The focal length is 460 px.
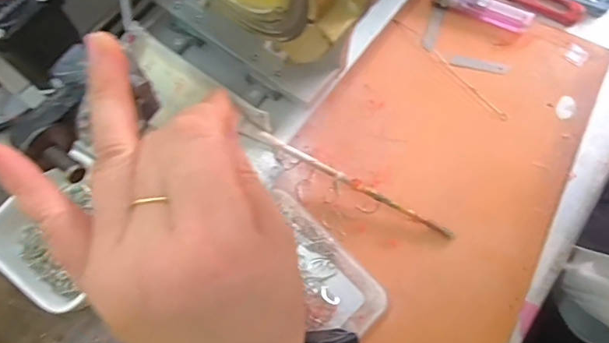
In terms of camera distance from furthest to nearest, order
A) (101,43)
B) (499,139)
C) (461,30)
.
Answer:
1. (461,30)
2. (499,139)
3. (101,43)

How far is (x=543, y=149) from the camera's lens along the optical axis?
325mm

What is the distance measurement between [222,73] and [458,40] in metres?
0.183

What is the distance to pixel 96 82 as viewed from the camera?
6.63 inches

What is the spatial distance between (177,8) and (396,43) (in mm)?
165

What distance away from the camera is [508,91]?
1.123 feet

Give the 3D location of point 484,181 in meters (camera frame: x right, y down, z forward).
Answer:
(0.122, 0.007, 0.317)

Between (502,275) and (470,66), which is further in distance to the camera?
(470,66)

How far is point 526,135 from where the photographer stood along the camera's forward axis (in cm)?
32.9

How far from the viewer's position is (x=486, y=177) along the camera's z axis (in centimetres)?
31.7

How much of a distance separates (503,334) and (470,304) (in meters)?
0.025

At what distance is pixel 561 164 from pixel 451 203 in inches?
3.30

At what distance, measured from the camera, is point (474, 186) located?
31.5 centimetres

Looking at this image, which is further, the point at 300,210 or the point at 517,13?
the point at 517,13

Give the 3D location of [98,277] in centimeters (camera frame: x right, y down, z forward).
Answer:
(-7.3, 3.7, 16.0)

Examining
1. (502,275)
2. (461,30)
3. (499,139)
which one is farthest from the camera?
(461,30)

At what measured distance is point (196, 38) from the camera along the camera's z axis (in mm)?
323

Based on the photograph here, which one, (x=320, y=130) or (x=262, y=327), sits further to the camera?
(x=320, y=130)

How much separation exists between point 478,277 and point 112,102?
0.238 metres

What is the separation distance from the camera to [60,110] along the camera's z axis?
0.603 ft

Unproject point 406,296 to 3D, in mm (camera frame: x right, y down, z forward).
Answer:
(63, 77, 286)

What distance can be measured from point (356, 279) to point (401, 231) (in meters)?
0.044

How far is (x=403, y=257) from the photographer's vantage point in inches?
11.66
